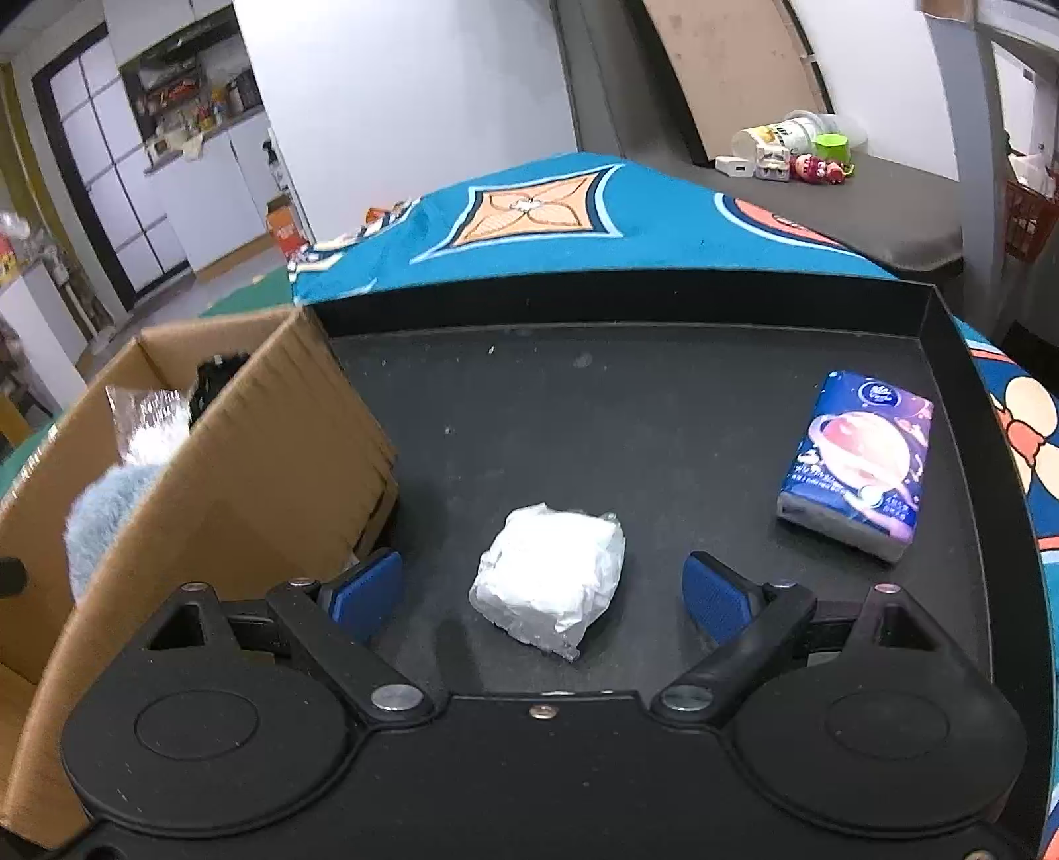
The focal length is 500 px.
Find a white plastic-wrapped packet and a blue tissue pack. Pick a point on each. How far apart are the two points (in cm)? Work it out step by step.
White plastic-wrapped packet: at (550, 579), depth ≈ 13.9 cm
Blue tissue pack: at (856, 464), depth ≈ 14.5 cm
Difference across the image ≈ 11.0 cm
Depth difference = 14.5 - 13.9 = 0.6 cm
Total distance = √(difference across the image² + depth difference²) = √(11.0² + 0.6²) = 11.0 cm
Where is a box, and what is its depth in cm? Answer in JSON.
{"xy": [251, 476], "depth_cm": 12.4}
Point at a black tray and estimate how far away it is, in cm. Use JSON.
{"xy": [662, 409], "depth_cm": 21.2}
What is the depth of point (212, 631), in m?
0.066
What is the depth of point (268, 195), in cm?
198.6
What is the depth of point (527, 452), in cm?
21.3
